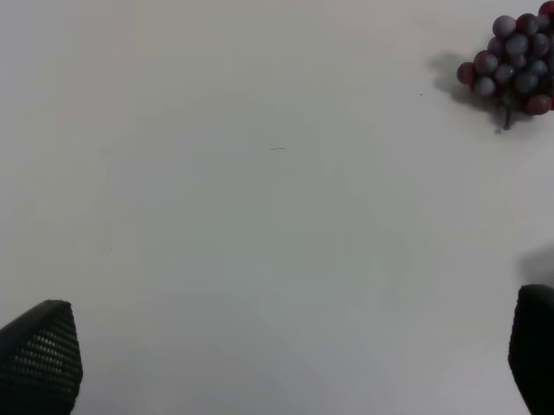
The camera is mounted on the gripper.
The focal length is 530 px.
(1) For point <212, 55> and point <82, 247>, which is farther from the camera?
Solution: point <212, 55>
